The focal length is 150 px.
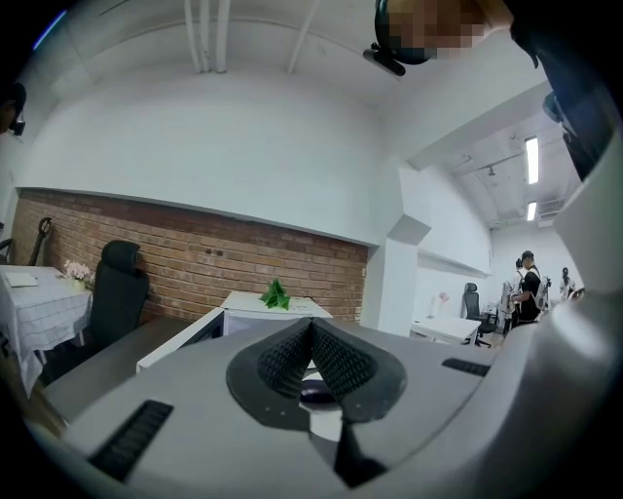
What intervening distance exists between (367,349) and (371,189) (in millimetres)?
1279

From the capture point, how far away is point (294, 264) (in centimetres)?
95.8

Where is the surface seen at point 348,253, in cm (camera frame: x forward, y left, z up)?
(112.3, -28.4, -4.4)

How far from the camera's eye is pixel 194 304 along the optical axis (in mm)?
697

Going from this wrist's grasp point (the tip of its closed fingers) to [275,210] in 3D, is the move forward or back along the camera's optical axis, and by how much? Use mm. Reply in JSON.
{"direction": "forward", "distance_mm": 705}

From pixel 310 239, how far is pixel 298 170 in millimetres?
475

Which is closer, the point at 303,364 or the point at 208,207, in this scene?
the point at 303,364

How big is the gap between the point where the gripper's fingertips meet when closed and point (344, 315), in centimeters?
107.3

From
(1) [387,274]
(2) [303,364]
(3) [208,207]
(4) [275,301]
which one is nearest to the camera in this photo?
(2) [303,364]

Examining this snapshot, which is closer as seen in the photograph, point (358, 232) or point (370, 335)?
point (370, 335)

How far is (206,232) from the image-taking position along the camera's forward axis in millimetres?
776

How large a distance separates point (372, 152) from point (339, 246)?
0.993m

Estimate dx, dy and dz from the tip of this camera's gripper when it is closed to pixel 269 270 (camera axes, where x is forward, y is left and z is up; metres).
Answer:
(0.783, 0.274, -0.086)

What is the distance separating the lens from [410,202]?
0.976 metres

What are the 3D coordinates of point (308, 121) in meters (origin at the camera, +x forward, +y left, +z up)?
(0.990, 0.029, 1.048)

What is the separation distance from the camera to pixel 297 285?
948 mm

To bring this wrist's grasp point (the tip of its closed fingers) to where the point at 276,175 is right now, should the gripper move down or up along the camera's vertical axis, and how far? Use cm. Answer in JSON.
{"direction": "up", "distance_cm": 50.0}

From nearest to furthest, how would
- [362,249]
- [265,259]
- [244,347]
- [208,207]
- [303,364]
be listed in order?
[244,347]
[303,364]
[208,207]
[265,259]
[362,249]

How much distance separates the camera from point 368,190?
1.110 meters

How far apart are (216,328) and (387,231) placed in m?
1.145

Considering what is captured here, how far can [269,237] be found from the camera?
915mm

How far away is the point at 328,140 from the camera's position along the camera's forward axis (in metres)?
1.033

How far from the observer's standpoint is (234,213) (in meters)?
0.746

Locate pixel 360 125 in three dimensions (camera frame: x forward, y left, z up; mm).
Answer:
(1238, -517, 1297)

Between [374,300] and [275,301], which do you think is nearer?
[275,301]

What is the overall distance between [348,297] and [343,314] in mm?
134

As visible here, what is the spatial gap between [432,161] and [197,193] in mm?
1792
